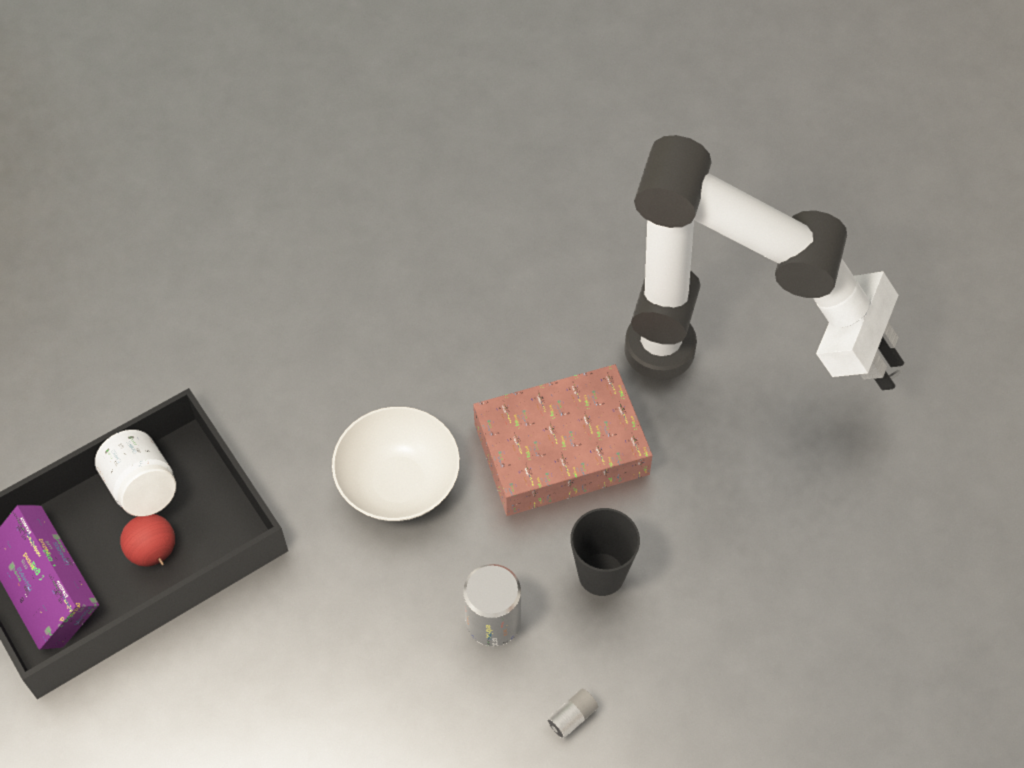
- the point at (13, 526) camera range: 223cm
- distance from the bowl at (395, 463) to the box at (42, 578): 50cm
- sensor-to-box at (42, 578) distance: 219cm
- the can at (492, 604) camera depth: 213cm
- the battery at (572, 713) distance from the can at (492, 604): 17cm
